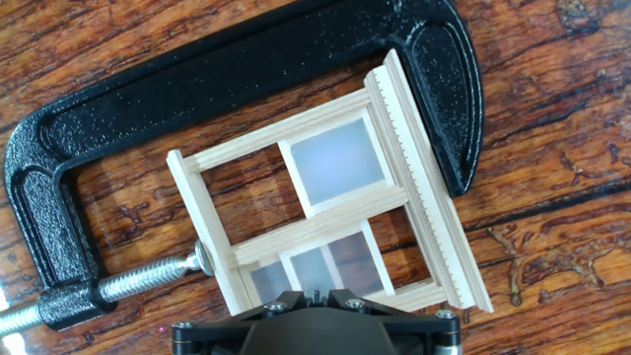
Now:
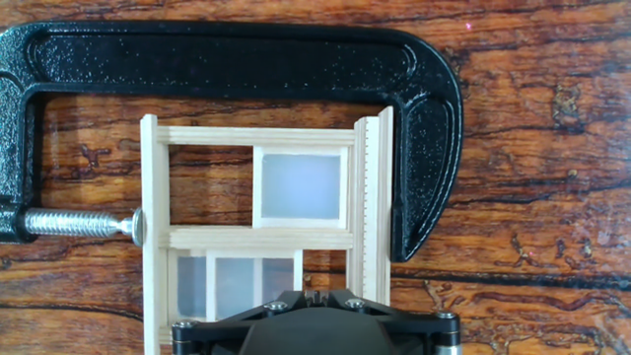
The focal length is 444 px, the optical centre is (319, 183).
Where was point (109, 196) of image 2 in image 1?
[162, 246]
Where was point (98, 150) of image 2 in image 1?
[136, 207]
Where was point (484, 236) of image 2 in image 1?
[533, 165]
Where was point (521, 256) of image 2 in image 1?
[576, 173]
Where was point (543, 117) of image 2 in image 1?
[553, 28]
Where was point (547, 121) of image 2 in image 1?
[558, 31]
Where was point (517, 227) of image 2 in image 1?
[562, 145]
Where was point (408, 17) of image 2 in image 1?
out of view
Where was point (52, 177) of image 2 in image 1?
[104, 245]
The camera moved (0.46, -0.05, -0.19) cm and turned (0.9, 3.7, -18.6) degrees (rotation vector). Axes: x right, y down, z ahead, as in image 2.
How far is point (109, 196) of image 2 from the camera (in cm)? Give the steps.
Match in image 1: (162, 246)
Lens distortion: small
With the camera's turn undone = (162, 246) rotated by (-0.9, -3.7, 18.6) degrees = (116, 195)
Parallax in x = 116 - 109 = 7 px, too small to triangulate
Depth by eye ≈ 28.8 cm
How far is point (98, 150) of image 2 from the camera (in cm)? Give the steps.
Match in image 1: (136, 207)
Lens distortion: small
With the camera's turn undone = (136, 207) rotated by (-0.9, -3.7, 18.6) degrees = (103, 149)
Parallax in x = 103 - 98 = 5 px, too small to triangulate
Depth by eye ≈ 28.6 cm
